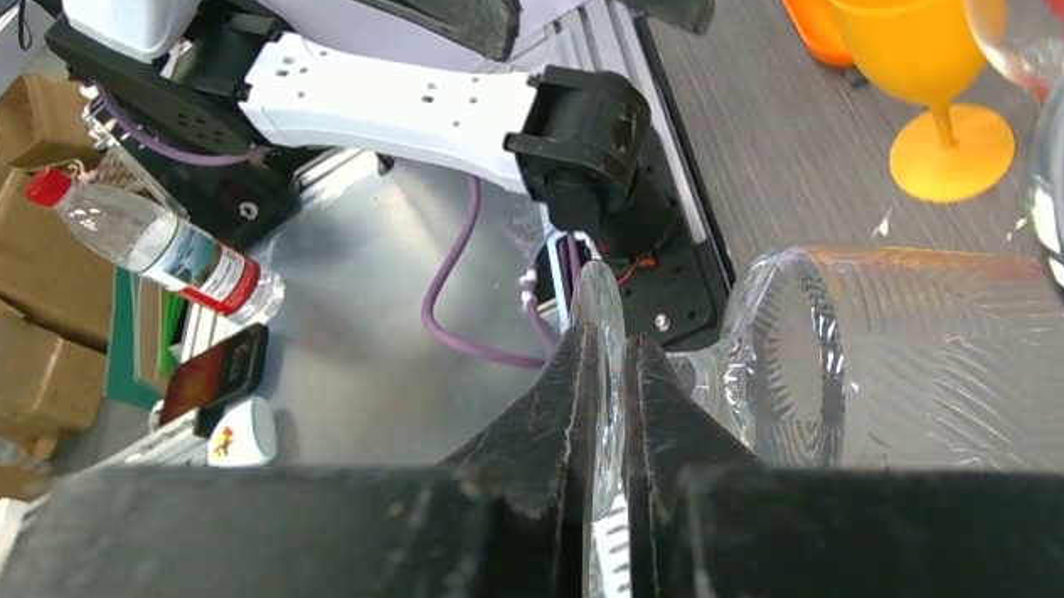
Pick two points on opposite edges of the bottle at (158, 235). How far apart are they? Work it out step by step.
Actual span ~ 6.1 cm
Edge pixels: (140, 273), (170, 211)
Apparent span = sqrt((170 - 140)**2 + (273 - 211)**2) = 69 px
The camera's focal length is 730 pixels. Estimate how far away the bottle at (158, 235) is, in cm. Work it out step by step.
Distance from the camera = focal length * actual span / apparent span = 730 * 6.1 / 69 = 64.5 cm
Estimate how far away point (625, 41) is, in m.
0.695
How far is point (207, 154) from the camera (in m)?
0.503
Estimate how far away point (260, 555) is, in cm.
3.2
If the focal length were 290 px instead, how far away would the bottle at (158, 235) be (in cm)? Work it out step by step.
Distance from the camera = focal length * actual span / apparent span = 290 * 6.1 / 69 = 25.6 cm
